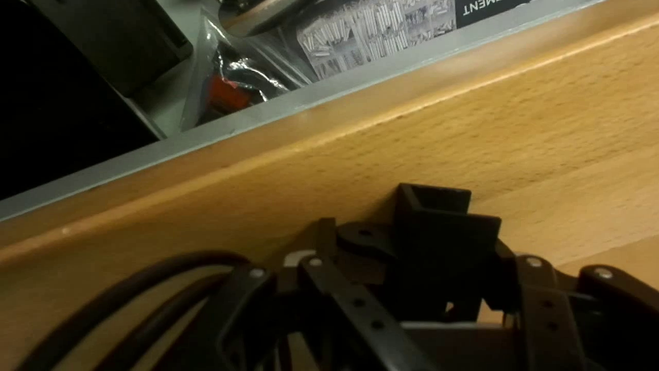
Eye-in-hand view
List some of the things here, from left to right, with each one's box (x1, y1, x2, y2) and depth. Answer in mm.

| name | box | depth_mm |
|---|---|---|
| clear plastic bag | [181, 4, 317, 130] | 241 |
| clear plastic bag | [283, 0, 457, 79] | 242 |

